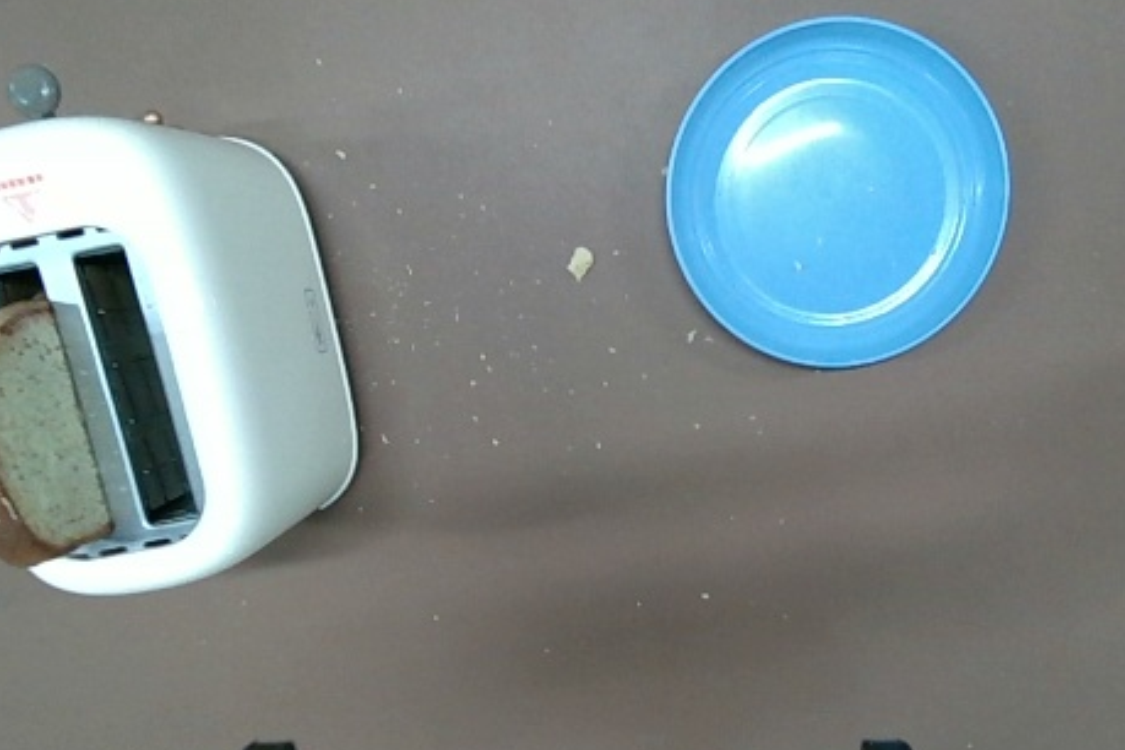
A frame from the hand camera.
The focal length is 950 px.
> If something struck the toaster @ (162, 238) on its right as seen in the photo, would the toaster @ (162, 238) move toward the middle or the edge of the frame?
the edge
> Which would be less likely to stick out past the edges of a small coaster if placed on it, the bread slice @ (1, 405) or the blue plate @ (839, 172)?
the bread slice
> In a list sorted by decreasing x-coordinate, would an object exactly at the image centre come before or after the toaster @ (162, 238)?
before
> If a pan meant to centre the bread slice @ (1, 405) went the wrong way, which edge of the view would the bread slice @ (1, 405) drift toward, right or left?
left
